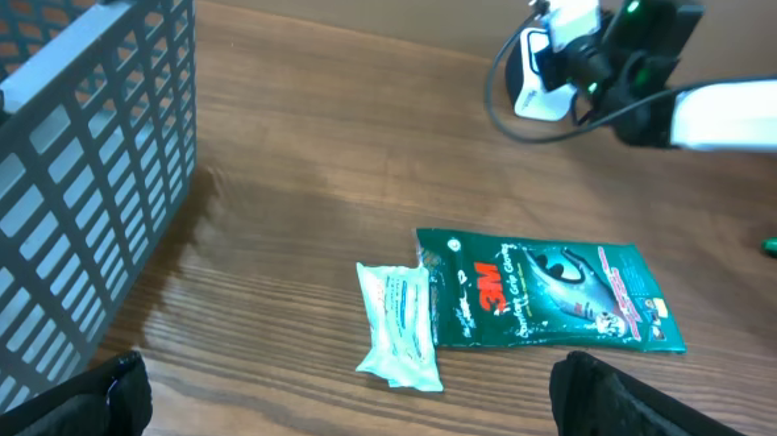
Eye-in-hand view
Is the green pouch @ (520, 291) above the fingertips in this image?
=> yes
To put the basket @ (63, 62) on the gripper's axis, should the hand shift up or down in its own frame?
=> up
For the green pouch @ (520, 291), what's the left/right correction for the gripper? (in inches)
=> 7.0 right
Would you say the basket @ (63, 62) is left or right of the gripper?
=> left
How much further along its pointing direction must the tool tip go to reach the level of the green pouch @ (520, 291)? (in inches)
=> 12.4
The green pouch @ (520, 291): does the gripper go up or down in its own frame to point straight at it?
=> down
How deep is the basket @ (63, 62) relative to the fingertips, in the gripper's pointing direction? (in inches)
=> 5.9
